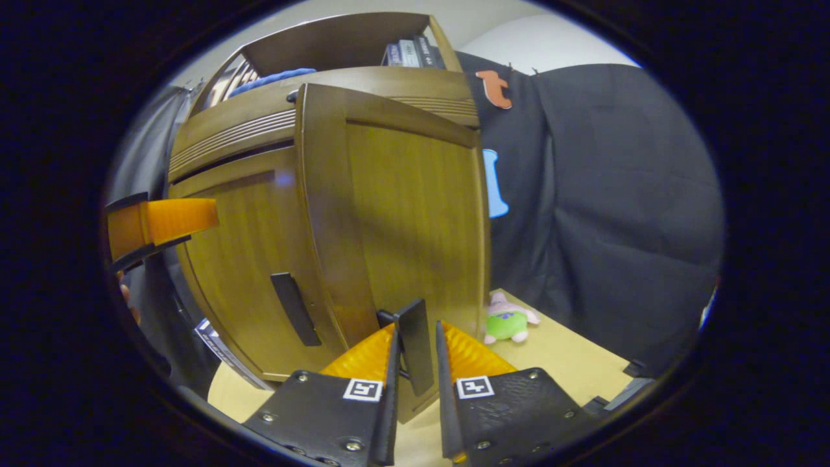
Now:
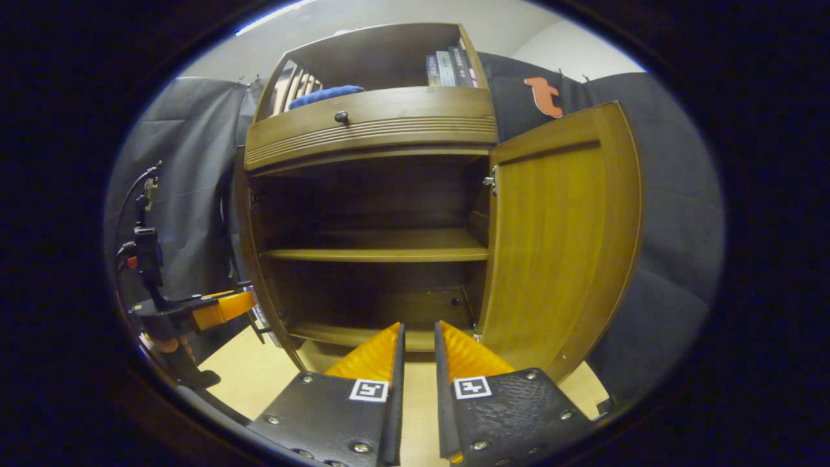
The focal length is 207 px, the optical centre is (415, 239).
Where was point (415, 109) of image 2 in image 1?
[382, 88]
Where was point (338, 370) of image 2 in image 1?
on the gripper
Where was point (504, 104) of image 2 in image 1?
hidden
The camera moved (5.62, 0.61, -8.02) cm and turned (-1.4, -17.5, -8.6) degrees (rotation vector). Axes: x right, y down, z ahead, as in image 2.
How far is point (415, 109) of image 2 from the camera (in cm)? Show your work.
In image 1: (382, 88)
Lens distortion: too large to triangulate
Depth ≈ 28.2 cm
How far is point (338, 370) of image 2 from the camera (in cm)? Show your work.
In image 1: it moves with the camera, so can't triangulate
Depth ≈ 8.1 cm
